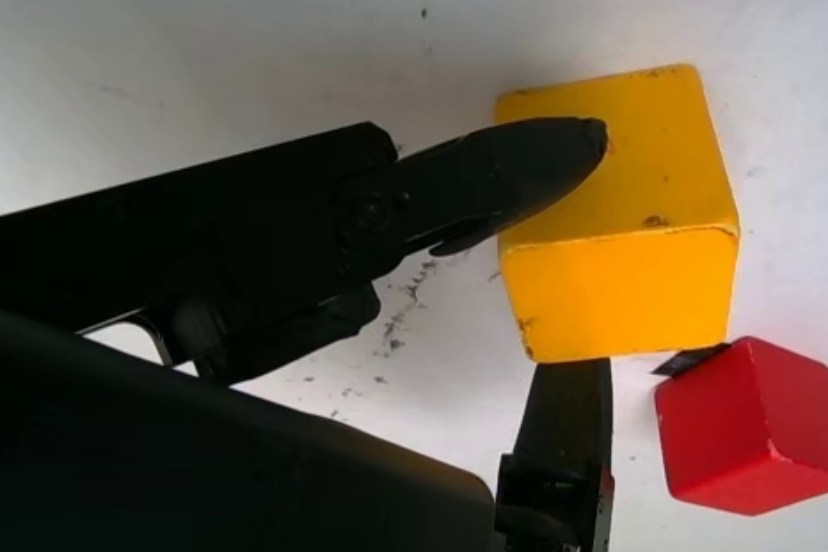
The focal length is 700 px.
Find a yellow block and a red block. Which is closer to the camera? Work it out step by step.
Yellow block: pixel (622, 268), depth: about 13.7 cm
Red block: pixel (757, 439), depth: about 23.1 cm
Depths: 13.7 < 23.1
Answer: yellow block
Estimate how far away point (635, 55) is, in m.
0.16
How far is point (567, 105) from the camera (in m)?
0.16
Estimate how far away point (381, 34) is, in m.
0.16
